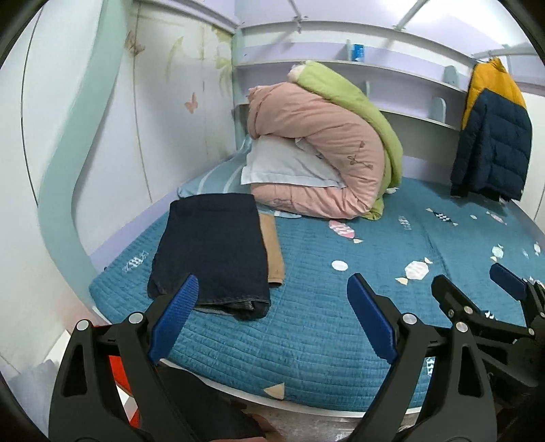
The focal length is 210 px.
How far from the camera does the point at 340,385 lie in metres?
0.253

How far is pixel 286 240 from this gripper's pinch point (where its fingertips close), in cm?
47.8

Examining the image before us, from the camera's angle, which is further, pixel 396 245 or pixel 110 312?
pixel 396 245

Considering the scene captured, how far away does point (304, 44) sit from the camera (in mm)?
851

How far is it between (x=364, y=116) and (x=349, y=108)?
6.0 cm

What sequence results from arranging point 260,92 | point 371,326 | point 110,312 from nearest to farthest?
point 371,326, point 110,312, point 260,92

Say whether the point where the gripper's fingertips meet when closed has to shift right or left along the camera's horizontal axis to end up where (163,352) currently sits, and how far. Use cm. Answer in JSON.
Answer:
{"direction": "left", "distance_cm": 4.6}

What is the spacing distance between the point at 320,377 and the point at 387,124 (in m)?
0.887

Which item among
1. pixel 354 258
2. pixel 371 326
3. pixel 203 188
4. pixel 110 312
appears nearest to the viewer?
pixel 371 326

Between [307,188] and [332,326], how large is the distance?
44.0 centimetres

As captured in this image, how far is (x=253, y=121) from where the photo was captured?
721mm

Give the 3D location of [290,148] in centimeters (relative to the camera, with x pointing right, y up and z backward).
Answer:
(6.0, 24.7, -68.8)

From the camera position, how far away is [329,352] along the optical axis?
1.025ft

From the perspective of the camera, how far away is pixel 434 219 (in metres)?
0.681

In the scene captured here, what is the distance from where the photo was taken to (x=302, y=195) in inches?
26.56

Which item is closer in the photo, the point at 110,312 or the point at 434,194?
the point at 110,312

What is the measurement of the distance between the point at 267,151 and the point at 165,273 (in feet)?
1.674

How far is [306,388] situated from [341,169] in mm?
615

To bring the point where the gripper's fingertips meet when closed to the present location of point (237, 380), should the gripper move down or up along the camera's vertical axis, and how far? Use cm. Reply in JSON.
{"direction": "down", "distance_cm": 23.9}

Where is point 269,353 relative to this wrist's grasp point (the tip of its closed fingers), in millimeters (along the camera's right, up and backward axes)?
(-6, -203, -184)

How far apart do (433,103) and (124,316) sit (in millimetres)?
1589

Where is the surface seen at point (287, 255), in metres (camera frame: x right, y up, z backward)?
(0.039, -0.096, -0.548)

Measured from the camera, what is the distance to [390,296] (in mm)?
407

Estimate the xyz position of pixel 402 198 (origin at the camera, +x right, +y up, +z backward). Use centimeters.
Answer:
(61.0, 9.9, -84.3)

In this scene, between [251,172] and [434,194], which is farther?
[434,194]

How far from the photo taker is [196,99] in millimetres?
764

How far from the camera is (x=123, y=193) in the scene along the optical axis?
1.729 ft
